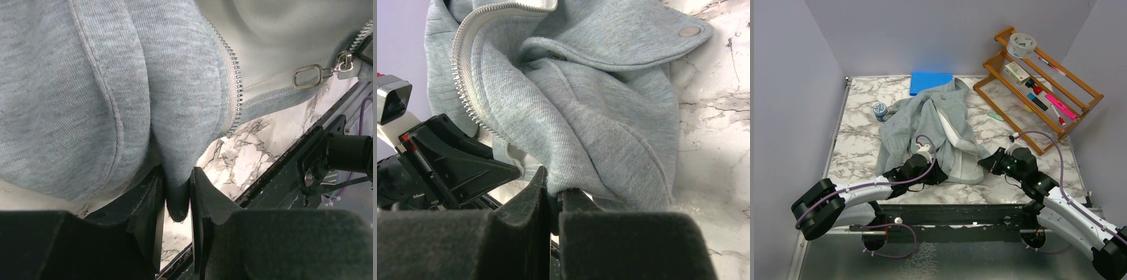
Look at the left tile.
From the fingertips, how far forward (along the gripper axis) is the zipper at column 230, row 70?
1.0 inches.
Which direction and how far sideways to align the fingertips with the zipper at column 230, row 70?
1.1 inches to the right, approximately.
